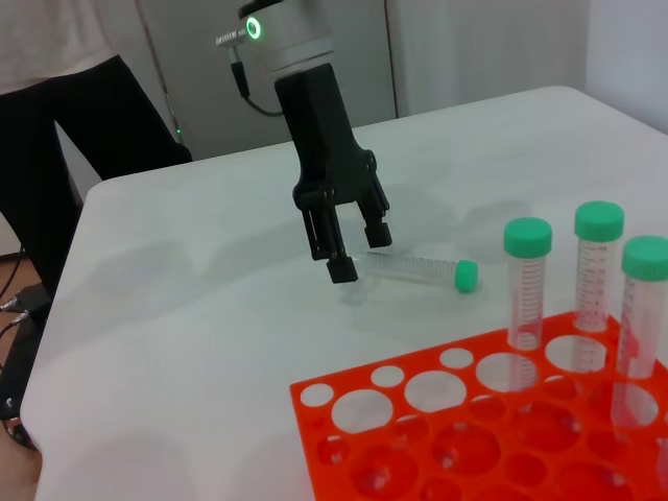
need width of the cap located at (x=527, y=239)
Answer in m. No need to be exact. The breadth of the cap located at (x=527, y=239) is about 0.02 m.
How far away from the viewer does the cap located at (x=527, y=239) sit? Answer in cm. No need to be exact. The cap located at (x=527, y=239) is at a depth of 29 cm.
